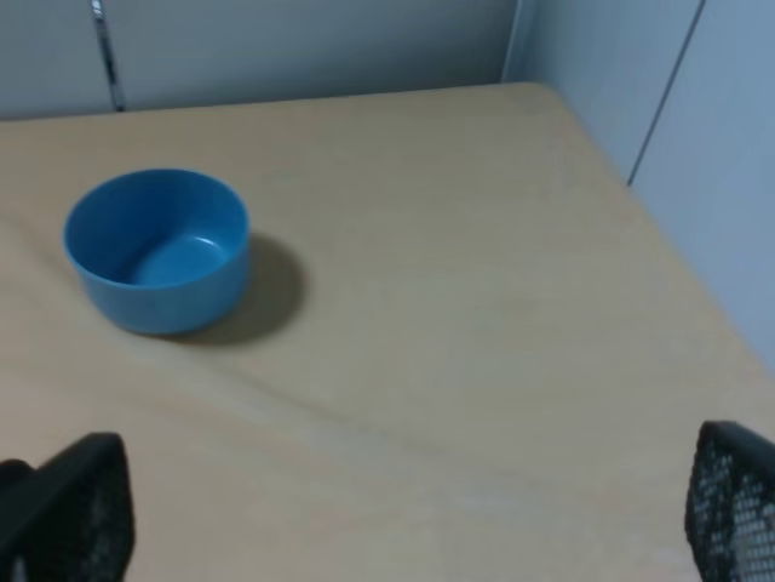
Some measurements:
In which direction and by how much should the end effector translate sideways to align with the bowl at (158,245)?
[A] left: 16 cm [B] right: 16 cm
A

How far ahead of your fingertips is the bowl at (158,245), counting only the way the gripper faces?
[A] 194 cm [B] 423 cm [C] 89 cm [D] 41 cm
D

